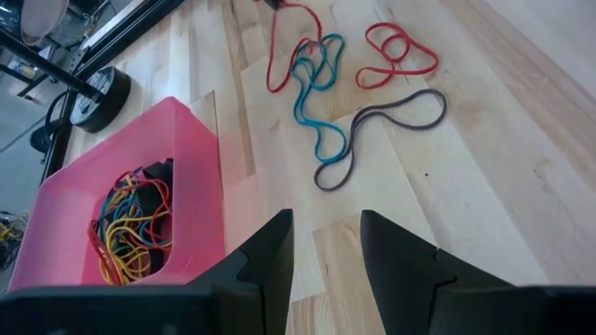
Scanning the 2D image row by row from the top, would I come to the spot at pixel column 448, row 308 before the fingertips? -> No.
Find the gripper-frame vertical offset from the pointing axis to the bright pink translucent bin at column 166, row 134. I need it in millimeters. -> The up/down offset of the bright pink translucent bin at column 166, row 134 from the tool axis, in the gripper's frame, is 26 millimetres down.
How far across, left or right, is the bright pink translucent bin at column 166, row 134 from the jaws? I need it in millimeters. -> I need to move sideways to line up with the bright pink translucent bin at column 166, row 134, and the move is 170 millimetres left.
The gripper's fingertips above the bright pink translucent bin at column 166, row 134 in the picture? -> No.
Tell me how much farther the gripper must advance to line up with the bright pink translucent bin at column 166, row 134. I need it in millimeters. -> In the pointing direction, the distance still to close between the jaws and the bright pink translucent bin at column 166, row 134 is 251 millimetres.
